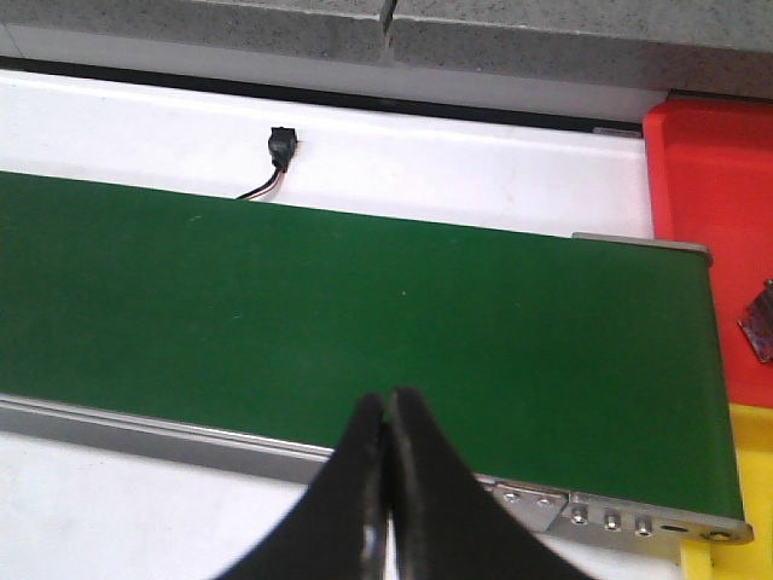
Estimate how far the green belt seen at (x=362, y=313) sits to the left or right of the gripper tips.
0.016 m to the left.
Which way to the red tray seen at (x=712, y=228) from the tool tip, left or right?
A. left B. right
B
Distance from the jaw tips to the green belt seen at (x=362, y=313) along the approach axis?
A. 0.102 m B. 0.204 m
B
